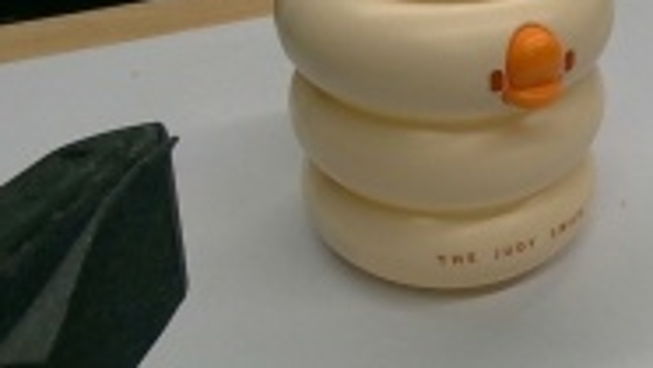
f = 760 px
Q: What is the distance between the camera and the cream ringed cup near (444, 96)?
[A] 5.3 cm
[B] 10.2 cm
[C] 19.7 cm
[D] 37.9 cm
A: C
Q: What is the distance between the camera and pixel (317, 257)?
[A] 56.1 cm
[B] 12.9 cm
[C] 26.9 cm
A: C
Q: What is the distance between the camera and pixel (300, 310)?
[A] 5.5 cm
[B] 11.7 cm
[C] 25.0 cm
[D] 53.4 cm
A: C
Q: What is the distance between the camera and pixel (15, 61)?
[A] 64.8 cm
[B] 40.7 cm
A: B
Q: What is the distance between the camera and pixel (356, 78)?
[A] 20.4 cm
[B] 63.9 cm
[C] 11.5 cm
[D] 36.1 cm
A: A
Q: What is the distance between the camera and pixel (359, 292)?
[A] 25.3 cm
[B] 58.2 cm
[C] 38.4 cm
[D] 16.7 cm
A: A
